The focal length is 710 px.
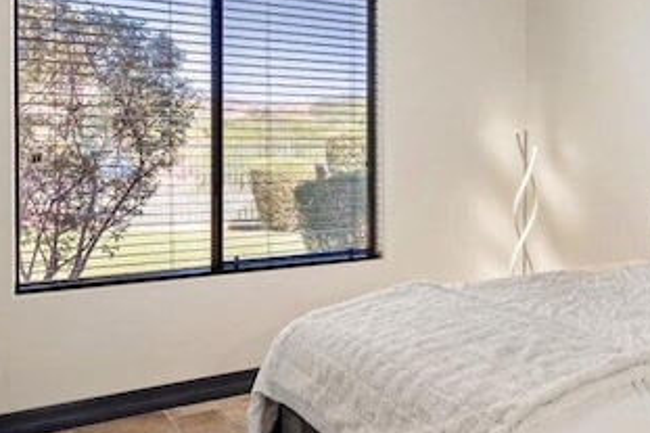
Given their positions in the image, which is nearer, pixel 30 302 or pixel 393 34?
pixel 30 302

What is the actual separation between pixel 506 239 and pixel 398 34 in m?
1.49

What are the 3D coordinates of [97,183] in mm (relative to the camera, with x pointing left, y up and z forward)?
(1025, 168, 3490)

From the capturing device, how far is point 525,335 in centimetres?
199

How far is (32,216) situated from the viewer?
3.41 metres

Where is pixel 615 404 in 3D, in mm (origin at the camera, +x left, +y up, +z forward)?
(-652, -423, 1547)

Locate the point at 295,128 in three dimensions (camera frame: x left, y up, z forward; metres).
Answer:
(0.15, 0.48, 3.89)

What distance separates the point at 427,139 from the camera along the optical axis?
4.16 meters

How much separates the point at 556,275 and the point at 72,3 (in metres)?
2.49

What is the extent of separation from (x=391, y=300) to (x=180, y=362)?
4.87ft

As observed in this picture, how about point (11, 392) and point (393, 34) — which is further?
point (393, 34)

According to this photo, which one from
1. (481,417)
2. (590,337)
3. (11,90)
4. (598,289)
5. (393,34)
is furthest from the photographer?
(393,34)

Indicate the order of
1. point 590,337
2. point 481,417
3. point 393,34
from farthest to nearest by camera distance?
point 393,34 → point 590,337 → point 481,417

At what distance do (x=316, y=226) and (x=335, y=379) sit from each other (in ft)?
6.10

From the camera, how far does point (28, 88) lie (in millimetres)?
3336

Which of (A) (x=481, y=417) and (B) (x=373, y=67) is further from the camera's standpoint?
(B) (x=373, y=67)

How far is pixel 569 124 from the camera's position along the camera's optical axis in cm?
410

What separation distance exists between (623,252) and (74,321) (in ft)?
9.16

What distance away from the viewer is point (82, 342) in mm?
3473

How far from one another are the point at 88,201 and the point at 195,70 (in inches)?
31.3

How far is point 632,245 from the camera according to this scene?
3.73m

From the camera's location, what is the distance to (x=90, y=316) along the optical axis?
137 inches

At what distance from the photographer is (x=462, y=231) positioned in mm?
4310
